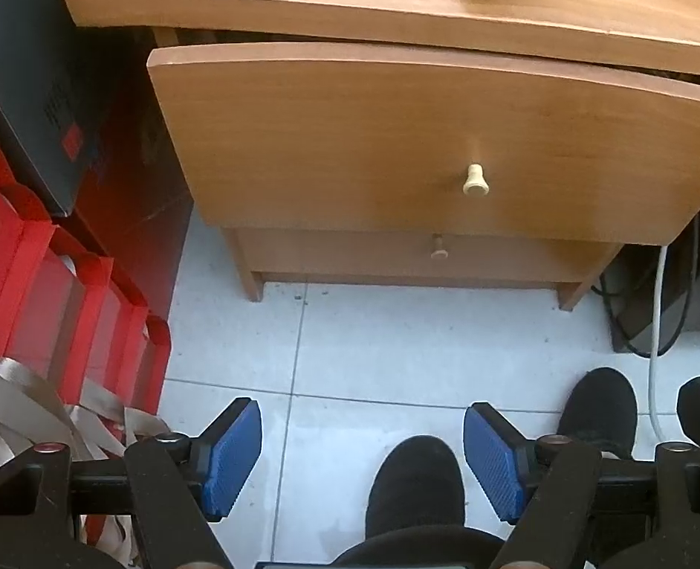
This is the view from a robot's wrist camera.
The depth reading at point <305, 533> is 23.0 inches.
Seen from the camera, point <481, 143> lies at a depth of 12.6 inches.
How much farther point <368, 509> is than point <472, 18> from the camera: 12.8 inches.
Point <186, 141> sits 12.8 inches from the camera.
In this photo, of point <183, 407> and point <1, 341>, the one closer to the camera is point <1, 341>.
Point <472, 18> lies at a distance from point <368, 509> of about 19.7 inches.
